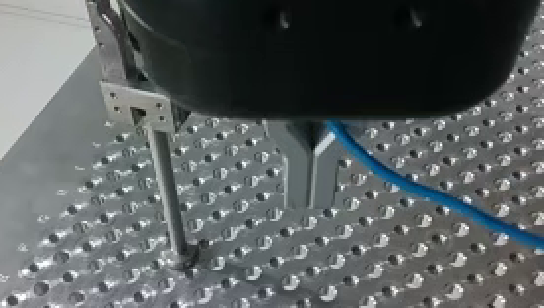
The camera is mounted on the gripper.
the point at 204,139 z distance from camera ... 38.0 cm
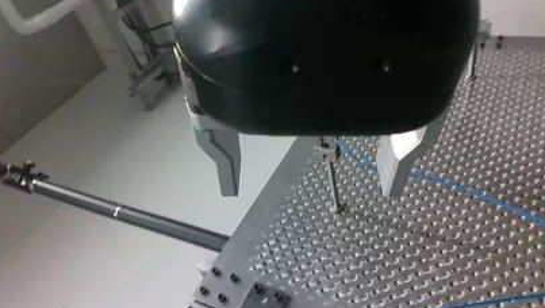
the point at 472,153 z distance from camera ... 62.1 cm
